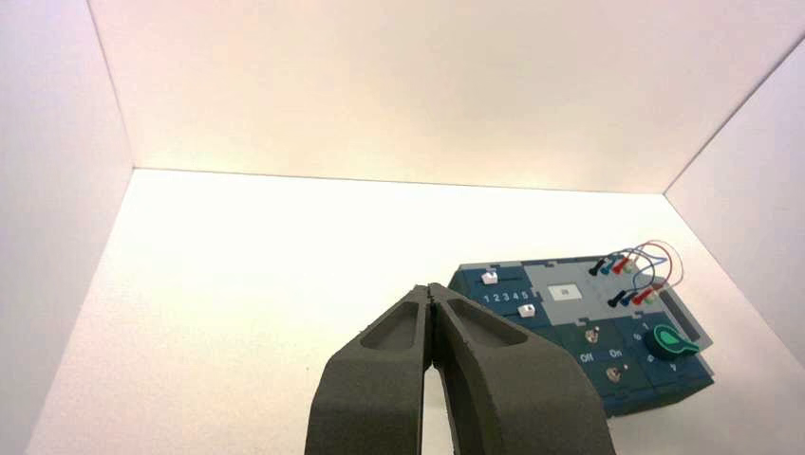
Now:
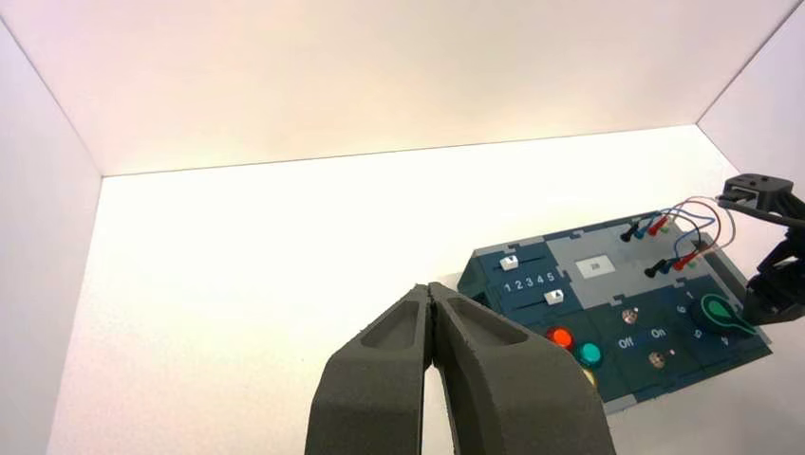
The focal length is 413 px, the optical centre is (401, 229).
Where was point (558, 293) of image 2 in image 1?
[530, 307]
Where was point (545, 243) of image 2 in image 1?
[522, 267]
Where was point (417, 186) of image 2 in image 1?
[413, 212]
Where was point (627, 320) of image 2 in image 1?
[590, 339]
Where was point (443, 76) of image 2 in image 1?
[447, 120]
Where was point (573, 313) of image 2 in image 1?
[543, 327]
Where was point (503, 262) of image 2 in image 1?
[485, 276]
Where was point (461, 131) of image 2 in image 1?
[457, 171]
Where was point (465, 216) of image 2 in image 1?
[454, 243]
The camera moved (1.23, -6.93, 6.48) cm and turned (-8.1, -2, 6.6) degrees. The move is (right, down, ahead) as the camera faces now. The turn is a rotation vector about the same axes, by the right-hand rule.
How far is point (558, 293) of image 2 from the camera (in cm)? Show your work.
Same point in image 1: (530, 307)
Lens distortion: small
Without the rotation = (530, 307) rotated by (8.1, 2, -6.6) degrees = (549, 232)
Disparity in y = 232 - 293 = -61 px
Pixels from centre = 232 - 229 = 3 px
Depth = (focal length × move down - pixels from centre × move ahead) / disparity = (413 × (-6.93) - 3 × 6.48) / (-61) = (-2862.09 - 19.44) / (-61) = -2881.53 / (-61) = 47.2 cm
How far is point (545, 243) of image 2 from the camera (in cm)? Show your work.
Same point in image 1: (522, 267)
Lens distortion: small
Without the rotation = (522, 267) rotated by (8.1, 2, -6.6) degrees = (538, 194)
Disparity in y = 194 - 243 = -49 px
Pixels from centre = 194 - 229 = -35 px
Depth = (focal length × move down - pixels from centre × move ahead) / disparity = (413 × (-6.93) - (-35) × 6.48) / (-49) = (-2862.09 - (-226.8)) / (-49) = -2635.29 / (-49) = 53.8 cm
